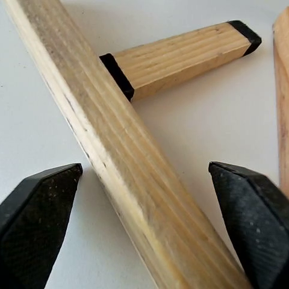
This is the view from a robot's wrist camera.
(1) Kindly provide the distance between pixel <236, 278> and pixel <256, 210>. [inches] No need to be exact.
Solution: About 1 inch.
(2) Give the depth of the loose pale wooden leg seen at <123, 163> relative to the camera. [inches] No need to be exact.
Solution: About 3 inches.
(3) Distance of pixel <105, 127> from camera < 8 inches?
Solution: Yes.
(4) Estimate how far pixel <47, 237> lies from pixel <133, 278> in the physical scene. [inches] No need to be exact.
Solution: About 2 inches.
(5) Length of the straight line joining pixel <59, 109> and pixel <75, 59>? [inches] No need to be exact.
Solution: About 1 inch.
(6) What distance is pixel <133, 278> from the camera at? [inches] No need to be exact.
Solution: About 3 inches.
